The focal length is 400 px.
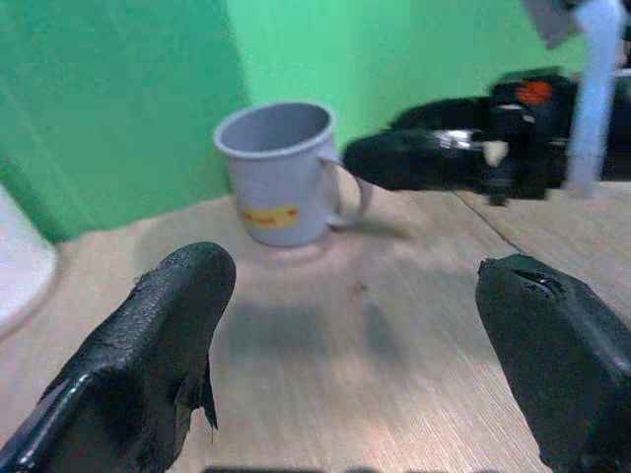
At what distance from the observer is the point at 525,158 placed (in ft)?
0.586

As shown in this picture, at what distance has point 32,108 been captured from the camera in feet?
0.953

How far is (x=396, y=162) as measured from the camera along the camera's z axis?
0.635ft

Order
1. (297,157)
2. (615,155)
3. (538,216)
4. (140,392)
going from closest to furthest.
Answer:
1. (140,392)
2. (615,155)
3. (297,157)
4. (538,216)

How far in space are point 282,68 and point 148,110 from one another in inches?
4.42

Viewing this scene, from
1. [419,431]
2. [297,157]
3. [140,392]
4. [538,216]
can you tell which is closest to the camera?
[140,392]

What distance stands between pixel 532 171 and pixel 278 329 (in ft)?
0.547

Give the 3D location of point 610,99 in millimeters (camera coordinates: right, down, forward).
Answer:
(115, -54, 157)

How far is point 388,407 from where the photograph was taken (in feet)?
0.678

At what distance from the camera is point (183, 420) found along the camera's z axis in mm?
76

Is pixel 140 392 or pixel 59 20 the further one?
pixel 59 20

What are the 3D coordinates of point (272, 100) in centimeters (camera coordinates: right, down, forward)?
(-3.9, -11.6, 34.3)

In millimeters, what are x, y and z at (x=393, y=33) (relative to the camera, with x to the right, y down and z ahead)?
(64, -172, 341)

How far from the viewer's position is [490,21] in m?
0.360

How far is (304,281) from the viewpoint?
0.921 feet

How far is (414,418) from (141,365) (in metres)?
0.173

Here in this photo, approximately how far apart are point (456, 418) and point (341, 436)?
0.058m

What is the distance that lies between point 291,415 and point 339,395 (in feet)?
0.090

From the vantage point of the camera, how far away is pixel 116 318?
2.66 inches

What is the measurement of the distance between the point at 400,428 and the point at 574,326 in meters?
0.152

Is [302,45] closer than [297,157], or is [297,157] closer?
[297,157]

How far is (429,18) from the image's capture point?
342mm

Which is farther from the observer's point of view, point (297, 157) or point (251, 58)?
point (251, 58)
